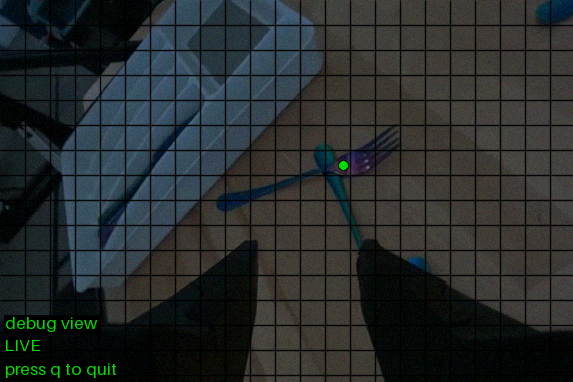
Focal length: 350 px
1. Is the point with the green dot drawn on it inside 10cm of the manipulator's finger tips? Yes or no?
No
